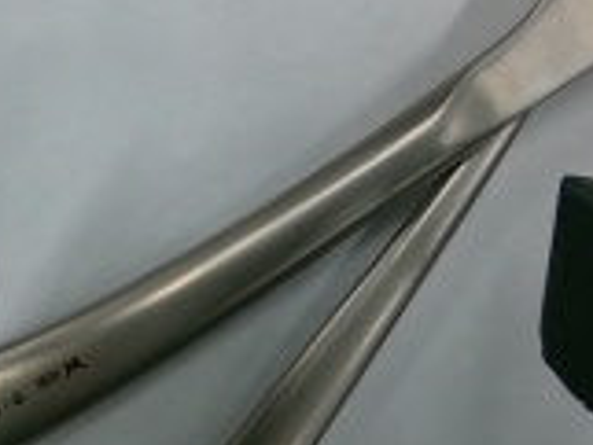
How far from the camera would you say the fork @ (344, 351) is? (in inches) 5.3 in
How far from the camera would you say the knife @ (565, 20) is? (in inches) 5.0 in
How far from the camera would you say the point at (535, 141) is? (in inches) 5.5 in
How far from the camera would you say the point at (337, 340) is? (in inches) 5.3 in
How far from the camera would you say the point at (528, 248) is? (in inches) 5.5 in
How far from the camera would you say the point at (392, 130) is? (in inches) 5.1 in
